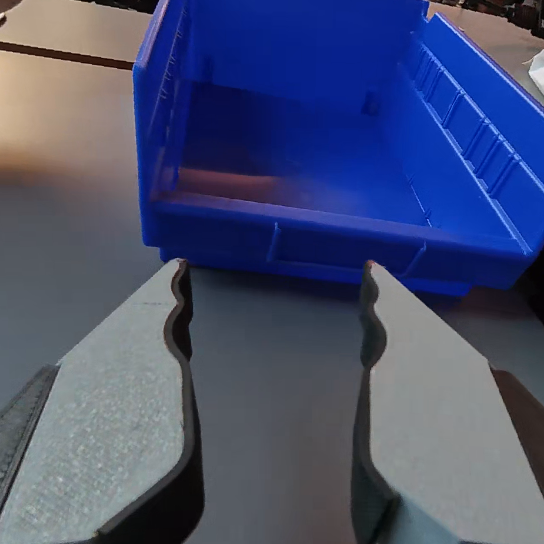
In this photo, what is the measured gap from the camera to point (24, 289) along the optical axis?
231mm

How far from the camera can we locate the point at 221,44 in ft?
1.441

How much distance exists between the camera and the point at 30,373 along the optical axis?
197 mm

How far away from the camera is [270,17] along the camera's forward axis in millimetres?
430

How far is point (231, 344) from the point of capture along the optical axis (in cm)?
23.0

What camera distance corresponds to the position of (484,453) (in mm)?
73

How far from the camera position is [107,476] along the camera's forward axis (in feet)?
0.226

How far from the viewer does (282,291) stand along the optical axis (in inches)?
10.54

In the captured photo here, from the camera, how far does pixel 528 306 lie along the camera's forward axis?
0.993ft
